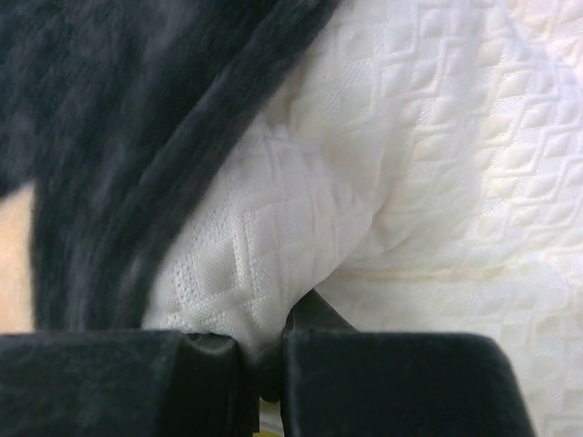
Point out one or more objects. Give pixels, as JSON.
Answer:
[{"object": "quilted pillow", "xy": [410, 182]}, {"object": "pillowcase", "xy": [118, 127]}]

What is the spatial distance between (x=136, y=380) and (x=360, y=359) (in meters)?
0.021

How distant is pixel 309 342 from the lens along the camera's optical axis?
0.036 meters

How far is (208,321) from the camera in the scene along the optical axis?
0.077 m

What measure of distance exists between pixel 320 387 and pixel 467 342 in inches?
0.55

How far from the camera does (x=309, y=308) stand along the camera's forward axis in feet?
0.301

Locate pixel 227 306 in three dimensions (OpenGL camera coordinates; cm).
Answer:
(-1.5, -1.9, -7.8)

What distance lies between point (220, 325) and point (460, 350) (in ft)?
0.193

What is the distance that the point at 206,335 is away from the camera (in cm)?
7.4

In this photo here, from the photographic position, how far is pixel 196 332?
0.075 m

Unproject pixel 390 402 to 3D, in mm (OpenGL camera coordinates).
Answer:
(8, -15, -29)

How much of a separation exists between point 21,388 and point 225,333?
0.148 feet

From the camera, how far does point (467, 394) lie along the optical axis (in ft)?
0.096

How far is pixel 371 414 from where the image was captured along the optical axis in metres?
0.029

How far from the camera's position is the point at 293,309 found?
0.091 meters
